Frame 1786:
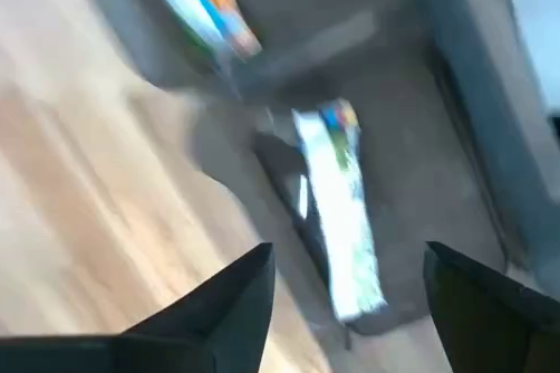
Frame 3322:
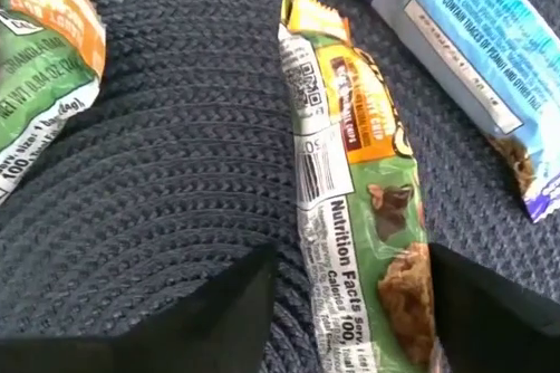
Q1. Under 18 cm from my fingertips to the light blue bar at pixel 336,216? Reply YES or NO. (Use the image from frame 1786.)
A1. YES

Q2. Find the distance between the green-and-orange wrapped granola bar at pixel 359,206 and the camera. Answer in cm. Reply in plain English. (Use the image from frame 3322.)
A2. Roughly 7.9 cm from the viewpoint.

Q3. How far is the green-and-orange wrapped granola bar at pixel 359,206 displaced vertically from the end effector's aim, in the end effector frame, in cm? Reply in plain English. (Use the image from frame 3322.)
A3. Nudge it 2.6 cm up.

